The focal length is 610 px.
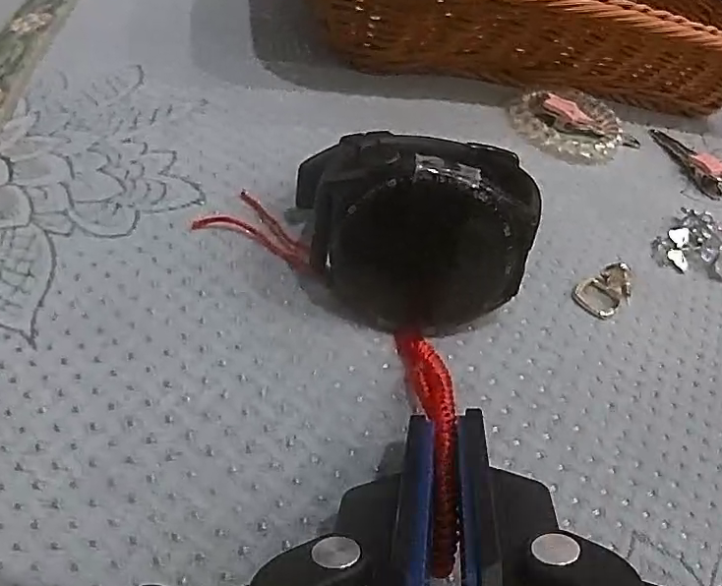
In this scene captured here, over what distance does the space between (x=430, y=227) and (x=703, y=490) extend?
10.0 centimetres

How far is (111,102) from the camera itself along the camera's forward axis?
0.707 ft

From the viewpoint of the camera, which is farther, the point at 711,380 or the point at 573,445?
the point at 711,380

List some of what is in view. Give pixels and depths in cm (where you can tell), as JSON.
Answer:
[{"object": "small gold clasp", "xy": [604, 289], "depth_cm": 18.3}, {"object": "black watch", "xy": [419, 243], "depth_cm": 14.1}, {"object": "red cord bracelet", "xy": [424, 373]}]

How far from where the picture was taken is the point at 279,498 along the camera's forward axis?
4.74 inches

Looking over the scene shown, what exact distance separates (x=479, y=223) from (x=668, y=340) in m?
0.082

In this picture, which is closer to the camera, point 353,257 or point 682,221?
point 353,257

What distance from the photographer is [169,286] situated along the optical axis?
0.156 meters

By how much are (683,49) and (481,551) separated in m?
0.265

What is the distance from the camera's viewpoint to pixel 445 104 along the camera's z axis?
9.87 inches

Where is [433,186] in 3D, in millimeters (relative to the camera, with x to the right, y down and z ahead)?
(16, -24, 135)

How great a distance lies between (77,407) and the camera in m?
0.127

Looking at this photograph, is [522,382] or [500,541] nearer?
[500,541]

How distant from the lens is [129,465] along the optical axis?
0.120 metres

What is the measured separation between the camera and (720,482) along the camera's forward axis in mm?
137

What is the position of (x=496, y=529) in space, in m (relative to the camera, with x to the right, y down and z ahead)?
(0.020, 0.036, 0.085)

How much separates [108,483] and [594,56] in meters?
0.266

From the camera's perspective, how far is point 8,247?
157 millimetres
